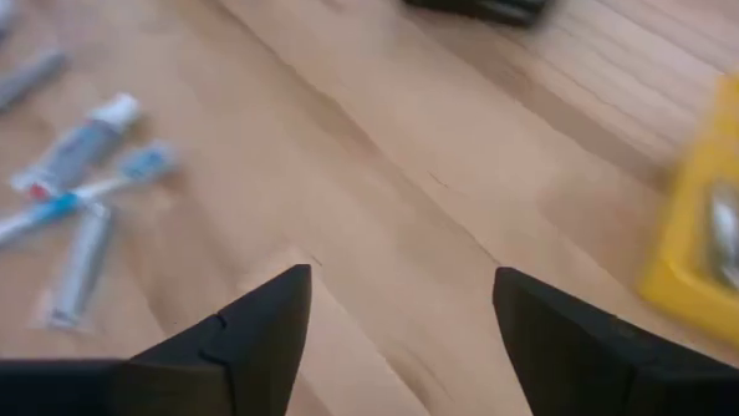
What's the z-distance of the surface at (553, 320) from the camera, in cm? 7.7 centimetres.
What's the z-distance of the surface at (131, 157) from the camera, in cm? 28.6 centimetres.
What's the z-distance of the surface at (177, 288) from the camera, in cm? 25.7 centimetres.
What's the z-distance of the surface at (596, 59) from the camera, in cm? 32.8 centimetres.
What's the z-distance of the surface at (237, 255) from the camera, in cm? 26.6 centimetres.
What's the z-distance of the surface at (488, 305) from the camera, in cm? 24.1 centimetres.
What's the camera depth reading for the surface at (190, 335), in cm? 6.7 centimetres.
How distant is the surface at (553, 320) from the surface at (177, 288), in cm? 24.2 centimetres.
